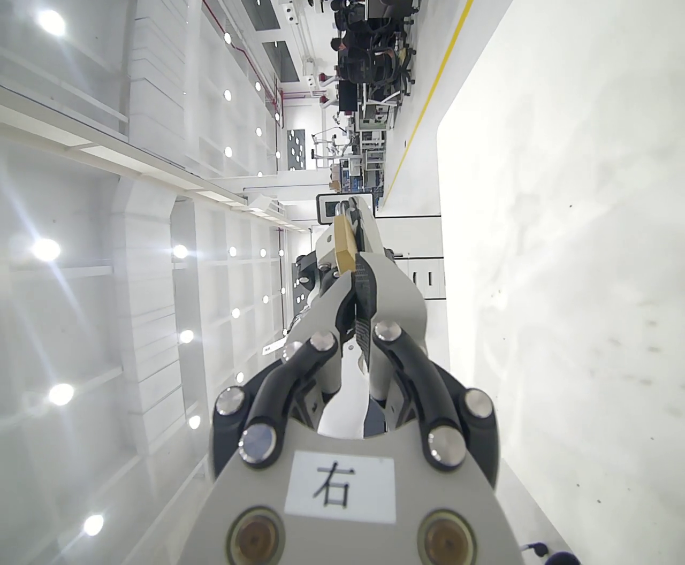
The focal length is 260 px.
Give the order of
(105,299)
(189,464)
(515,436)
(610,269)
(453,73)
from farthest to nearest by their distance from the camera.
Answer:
(189,464) > (105,299) > (453,73) > (515,436) > (610,269)

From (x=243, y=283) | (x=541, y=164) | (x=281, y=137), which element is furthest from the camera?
(x=281, y=137)

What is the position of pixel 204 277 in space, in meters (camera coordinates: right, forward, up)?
(-2.547, 4.529, -0.202)

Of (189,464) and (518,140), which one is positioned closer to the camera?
(518,140)

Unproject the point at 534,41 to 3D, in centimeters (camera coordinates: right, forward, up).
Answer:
(19.4, 24.0, 23.1)

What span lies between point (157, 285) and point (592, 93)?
14.803 feet

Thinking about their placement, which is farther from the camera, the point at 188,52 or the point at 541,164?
the point at 188,52

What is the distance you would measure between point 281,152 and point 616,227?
7880 mm

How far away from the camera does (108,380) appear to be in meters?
2.91

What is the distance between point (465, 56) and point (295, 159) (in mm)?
5801

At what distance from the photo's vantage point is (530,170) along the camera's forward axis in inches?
10.83

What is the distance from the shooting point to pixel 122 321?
3172 mm

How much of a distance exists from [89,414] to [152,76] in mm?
4608

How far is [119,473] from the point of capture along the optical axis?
2803mm

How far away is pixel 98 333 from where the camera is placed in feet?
9.48

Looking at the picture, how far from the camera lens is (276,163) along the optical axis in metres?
7.16

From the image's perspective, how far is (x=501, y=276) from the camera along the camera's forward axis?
35.1 centimetres

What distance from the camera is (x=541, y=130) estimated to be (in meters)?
0.25

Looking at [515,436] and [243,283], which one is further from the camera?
[243,283]

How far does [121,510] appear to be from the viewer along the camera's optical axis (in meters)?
2.72

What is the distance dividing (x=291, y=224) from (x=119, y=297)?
4.04 meters

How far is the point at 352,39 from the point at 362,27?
0.671 ft

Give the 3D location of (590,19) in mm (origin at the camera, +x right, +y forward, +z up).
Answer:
(193, 172, 195)
